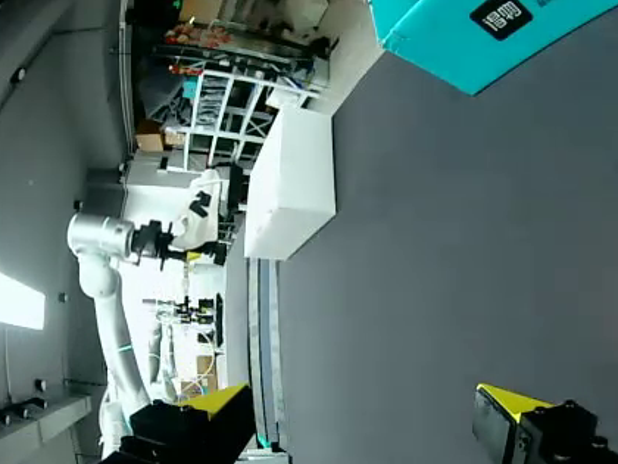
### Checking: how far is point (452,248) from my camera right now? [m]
0.37 m

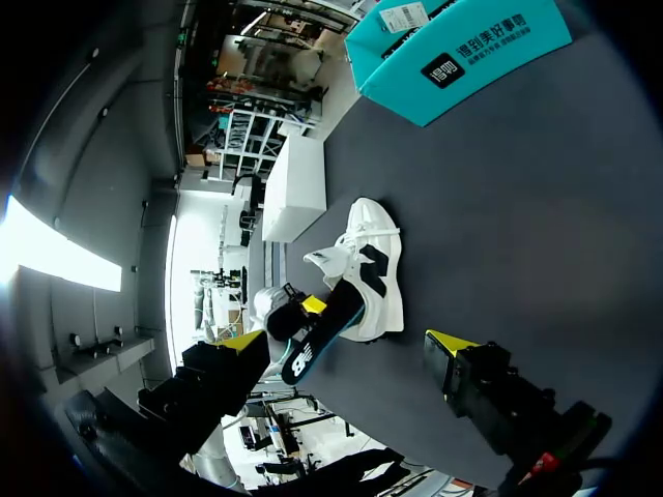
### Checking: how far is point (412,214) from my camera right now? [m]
0.39 m

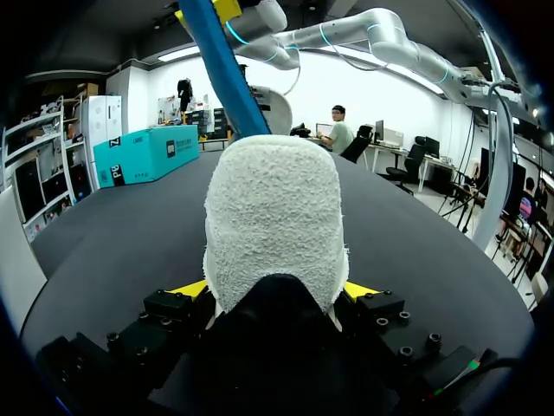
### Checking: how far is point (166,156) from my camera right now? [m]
0.49 m

